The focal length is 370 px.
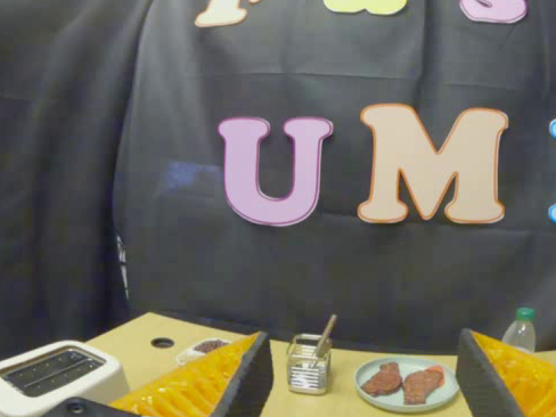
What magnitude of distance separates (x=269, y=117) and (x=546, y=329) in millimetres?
921

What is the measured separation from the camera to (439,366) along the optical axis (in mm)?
627

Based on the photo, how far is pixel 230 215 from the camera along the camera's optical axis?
958 mm

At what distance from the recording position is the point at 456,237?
772mm

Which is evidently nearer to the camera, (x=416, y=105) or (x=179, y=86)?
(x=416, y=105)

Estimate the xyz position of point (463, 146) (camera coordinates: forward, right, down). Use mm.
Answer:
(755, 411, -162)

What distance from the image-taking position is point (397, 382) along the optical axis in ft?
1.967

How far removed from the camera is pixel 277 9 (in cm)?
90.7

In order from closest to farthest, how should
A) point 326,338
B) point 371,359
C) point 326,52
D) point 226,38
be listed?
1. point 326,338
2. point 371,359
3. point 326,52
4. point 226,38

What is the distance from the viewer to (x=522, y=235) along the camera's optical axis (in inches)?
28.21

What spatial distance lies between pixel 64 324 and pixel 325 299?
0.750 m

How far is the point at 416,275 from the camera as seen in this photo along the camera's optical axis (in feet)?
2.652

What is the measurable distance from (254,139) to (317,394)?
0.678 metres

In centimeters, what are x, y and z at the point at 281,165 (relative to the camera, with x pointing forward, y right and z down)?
(90.6, 0.8, -11.8)

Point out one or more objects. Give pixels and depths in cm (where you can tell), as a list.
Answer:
- small dish (199,348)
- pale green plate (370,395): 57.8 cm
- bottle (520,329): 47.8 cm
- white toaster (47,375)
- small glass jar (310,365)

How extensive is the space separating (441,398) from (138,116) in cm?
111.7

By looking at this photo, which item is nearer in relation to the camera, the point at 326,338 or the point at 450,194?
the point at 326,338

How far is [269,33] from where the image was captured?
0.913 meters
